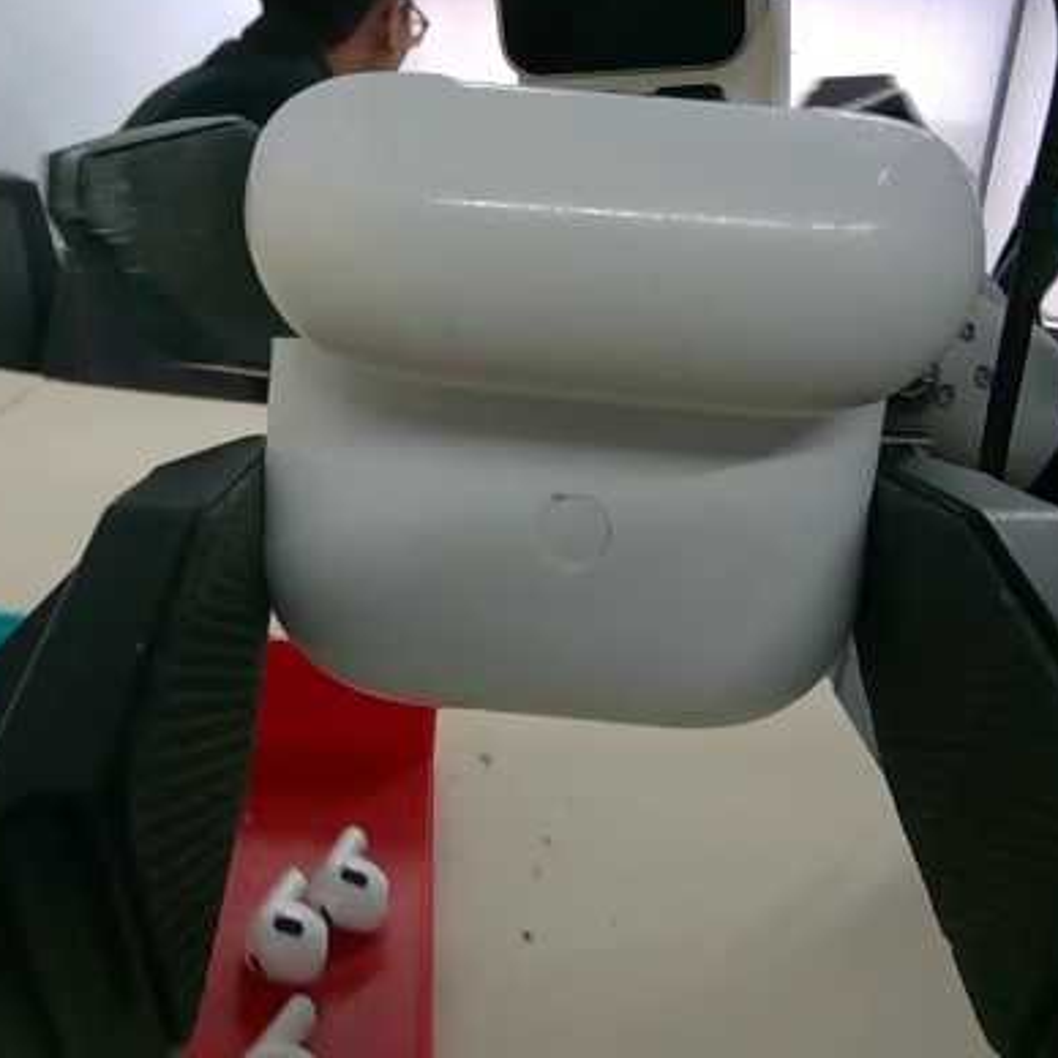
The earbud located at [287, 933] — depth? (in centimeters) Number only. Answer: 23.9
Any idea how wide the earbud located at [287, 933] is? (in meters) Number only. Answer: 0.016
